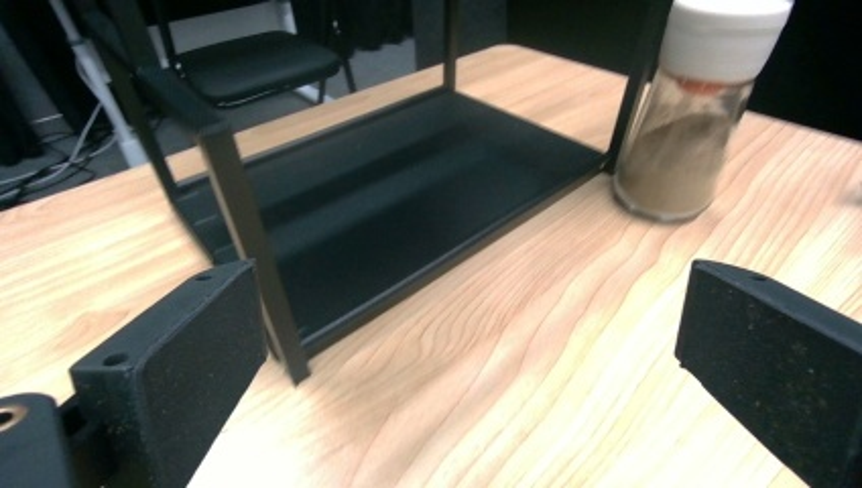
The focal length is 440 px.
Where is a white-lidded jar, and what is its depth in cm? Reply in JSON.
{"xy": [692, 112], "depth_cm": 21.2}
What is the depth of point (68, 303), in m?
0.218
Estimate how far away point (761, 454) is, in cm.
14.8
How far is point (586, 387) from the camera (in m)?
0.169
